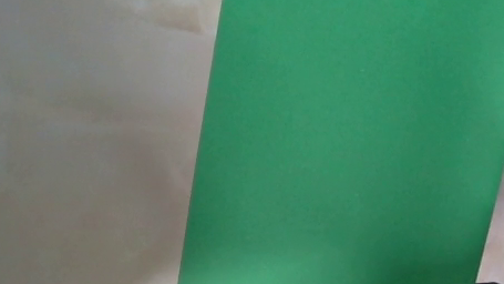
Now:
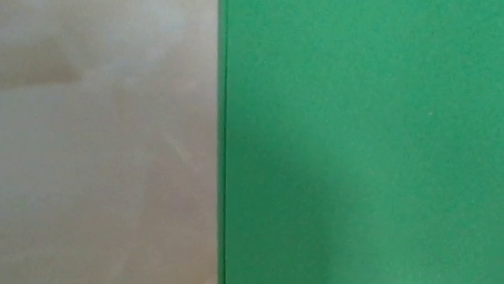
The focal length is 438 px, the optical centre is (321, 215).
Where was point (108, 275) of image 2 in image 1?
[183, 158]
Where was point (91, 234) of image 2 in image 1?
[182, 127]
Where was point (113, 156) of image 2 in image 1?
[204, 82]
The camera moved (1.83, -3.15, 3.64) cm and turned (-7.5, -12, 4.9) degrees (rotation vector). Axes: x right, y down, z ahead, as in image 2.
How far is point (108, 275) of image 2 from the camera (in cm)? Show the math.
In image 1: (183, 158)
Lens distortion: small
Without the rotation = (183, 158) rotated by (7.5, 12, -4.9) degrees = (270, 110)
Disparity in y = 110 - 275 = -165 px
Pixels from centre = 110 - 215 = -105 px
Depth = (focal length * move down - pixels from centre * move ahead) / disparity = (438 * (-3.15) - (-105) * 3.64) / (-165) = (-1379.7 - (-382.2)) / (-165) = -997.5 / (-165) = 6.0 cm
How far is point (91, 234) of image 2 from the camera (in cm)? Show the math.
In image 1: (182, 127)
Lens distortion: small
Without the rotation = (182, 127) rotated by (7.5, 12, -4.9) degrees = (266, 79)
Disparity in x = 266 - 91 = 175 px
Pixels from centre = 266 - 321 = -55 px
Depth = (focal length * move right - pixels from centre * move ahead) / disparity = (438 * 1.83 - (-55) * 3.64) / 175 = (801.54 - (-200.2)) / 175 = 1001.74 / 175 = 5.7 cm
